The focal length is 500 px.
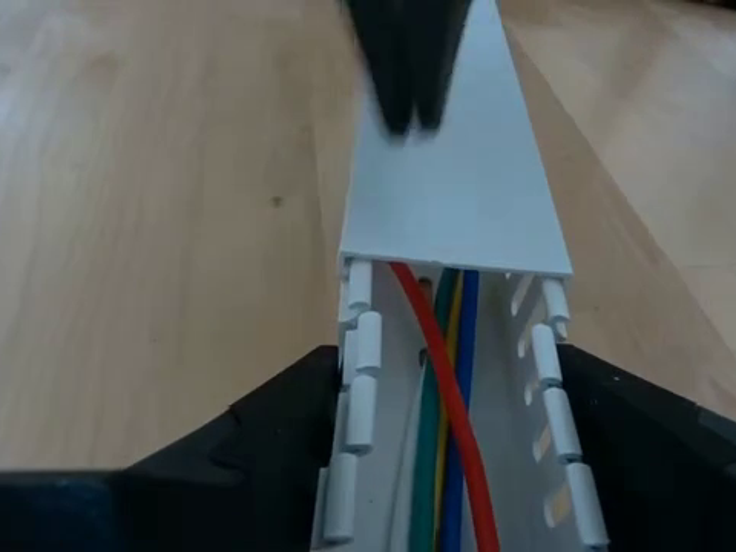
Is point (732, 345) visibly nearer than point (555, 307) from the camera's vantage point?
No

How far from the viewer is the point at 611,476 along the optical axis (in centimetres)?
7.9

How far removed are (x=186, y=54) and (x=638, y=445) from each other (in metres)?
0.263

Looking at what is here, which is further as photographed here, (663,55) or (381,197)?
(663,55)

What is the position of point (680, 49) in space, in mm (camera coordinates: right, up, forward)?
(207, 151, 313)

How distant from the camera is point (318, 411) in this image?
85 millimetres

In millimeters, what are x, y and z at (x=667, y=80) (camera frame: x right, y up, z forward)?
(179, 117, 282)

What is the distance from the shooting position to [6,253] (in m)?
0.164

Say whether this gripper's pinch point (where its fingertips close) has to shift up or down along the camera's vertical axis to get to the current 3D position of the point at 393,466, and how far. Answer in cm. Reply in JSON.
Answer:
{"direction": "down", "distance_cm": 2.8}

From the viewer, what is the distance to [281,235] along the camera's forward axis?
0.177m

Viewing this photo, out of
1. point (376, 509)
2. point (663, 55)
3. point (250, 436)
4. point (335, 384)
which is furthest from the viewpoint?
point (663, 55)

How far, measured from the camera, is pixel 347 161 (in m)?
0.207

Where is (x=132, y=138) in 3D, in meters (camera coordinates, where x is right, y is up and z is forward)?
(-0.094, 0.055, 0.207)

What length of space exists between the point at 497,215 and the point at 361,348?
5.2 cm

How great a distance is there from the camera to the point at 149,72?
241 millimetres

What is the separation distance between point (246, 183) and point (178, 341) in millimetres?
72

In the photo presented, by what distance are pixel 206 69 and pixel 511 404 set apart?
0.211 m

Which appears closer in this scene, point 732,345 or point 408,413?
point 408,413

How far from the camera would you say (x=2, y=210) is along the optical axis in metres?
0.176

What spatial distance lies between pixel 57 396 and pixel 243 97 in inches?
6.00

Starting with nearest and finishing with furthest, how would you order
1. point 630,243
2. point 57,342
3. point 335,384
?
point 335,384
point 57,342
point 630,243

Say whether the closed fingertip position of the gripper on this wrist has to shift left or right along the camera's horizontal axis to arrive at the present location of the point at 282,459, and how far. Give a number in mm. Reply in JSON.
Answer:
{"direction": "left", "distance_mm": 31}

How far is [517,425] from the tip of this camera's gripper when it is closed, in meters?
0.038

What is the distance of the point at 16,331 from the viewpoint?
14.6 cm

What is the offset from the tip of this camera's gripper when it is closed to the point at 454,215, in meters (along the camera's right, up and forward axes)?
(0.002, 0.035, 0.011)

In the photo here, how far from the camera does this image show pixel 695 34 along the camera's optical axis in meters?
0.334

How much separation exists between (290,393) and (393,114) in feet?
0.192
